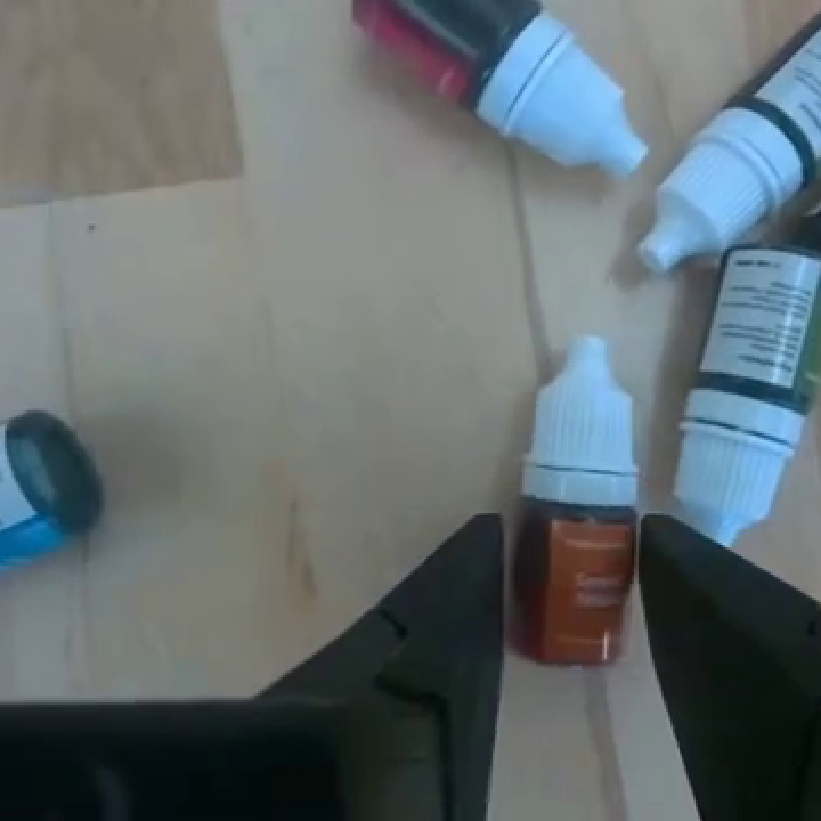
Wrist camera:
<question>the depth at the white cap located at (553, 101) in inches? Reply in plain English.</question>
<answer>Around 4.2 inches.</answer>
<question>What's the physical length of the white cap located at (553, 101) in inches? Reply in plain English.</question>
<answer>It's 1.0 inches long.</answer>
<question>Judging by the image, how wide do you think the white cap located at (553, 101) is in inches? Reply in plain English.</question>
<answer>Maybe 0.6 inches.</answer>
